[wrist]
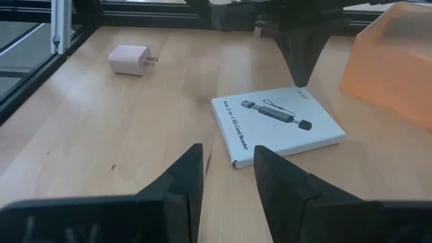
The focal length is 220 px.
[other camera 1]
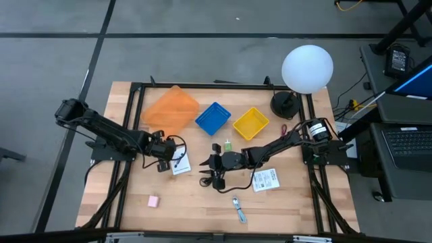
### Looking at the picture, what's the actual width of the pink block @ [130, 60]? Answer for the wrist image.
About 1.6 in

